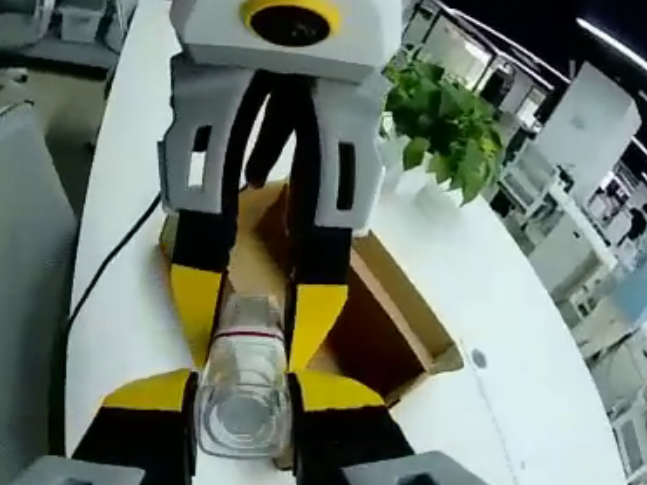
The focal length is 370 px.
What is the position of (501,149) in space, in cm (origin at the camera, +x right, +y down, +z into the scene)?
(40.2, -19.1, 72.8)

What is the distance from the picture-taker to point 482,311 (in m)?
0.689

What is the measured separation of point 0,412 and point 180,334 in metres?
0.196

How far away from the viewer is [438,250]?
29.92 inches

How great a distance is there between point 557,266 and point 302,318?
130.57 inches

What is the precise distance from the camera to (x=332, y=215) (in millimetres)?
137

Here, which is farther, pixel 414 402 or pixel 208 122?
pixel 414 402

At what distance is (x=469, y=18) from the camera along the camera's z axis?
5076 mm

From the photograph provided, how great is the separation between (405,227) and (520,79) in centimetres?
593.1

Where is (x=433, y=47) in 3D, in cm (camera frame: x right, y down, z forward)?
(212.1, -333.3, 570.8)

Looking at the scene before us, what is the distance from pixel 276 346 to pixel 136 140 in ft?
1.677

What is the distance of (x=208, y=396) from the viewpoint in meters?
0.095

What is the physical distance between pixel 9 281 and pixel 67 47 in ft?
8.077

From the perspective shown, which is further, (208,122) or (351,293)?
(351,293)

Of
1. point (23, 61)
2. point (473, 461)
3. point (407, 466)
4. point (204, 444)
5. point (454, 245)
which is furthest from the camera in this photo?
point (23, 61)

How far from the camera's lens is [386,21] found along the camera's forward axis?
8.7cm

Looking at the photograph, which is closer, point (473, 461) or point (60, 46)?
point (473, 461)

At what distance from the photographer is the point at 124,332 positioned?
0.309 metres

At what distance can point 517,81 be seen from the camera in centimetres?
511.3

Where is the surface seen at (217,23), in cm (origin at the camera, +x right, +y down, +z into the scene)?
(-2.8, -6.3, 8.9)

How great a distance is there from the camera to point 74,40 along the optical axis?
179.0 centimetres

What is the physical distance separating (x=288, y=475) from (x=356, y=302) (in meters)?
0.203

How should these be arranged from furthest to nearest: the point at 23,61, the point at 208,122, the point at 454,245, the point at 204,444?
1. the point at 23,61
2. the point at 454,245
3. the point at 208,122
4. the point at 204,444
